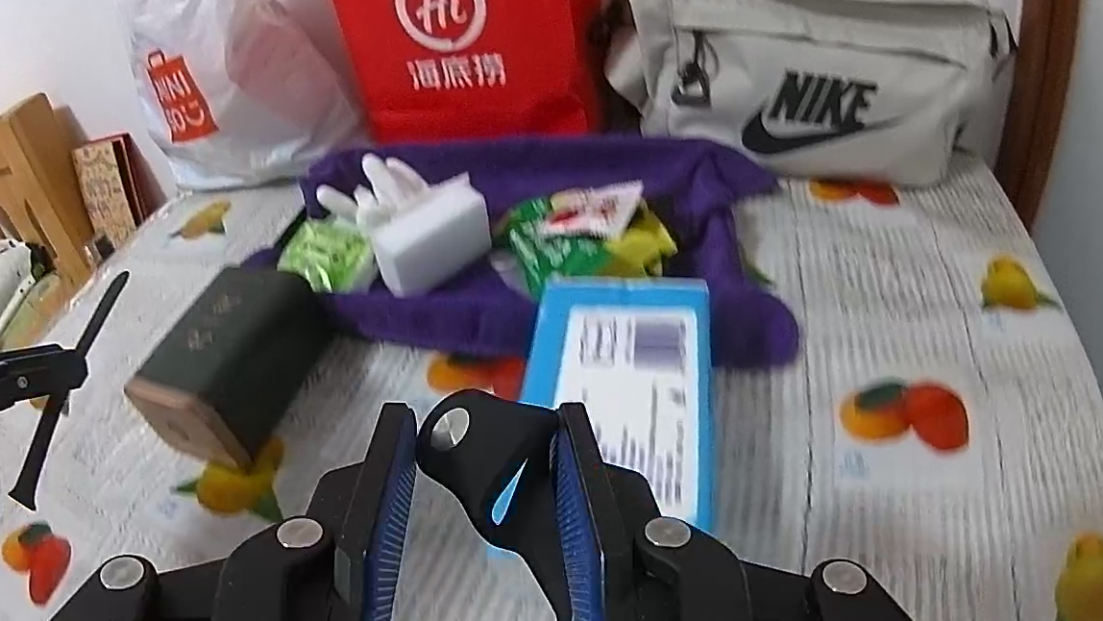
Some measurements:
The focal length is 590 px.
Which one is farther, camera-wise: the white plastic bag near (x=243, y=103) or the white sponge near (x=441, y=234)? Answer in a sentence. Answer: The white plastic bag is further.
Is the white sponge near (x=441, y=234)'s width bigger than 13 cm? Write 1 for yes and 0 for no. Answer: 0
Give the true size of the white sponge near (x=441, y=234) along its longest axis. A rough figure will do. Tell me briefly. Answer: Estimated 9 cm.
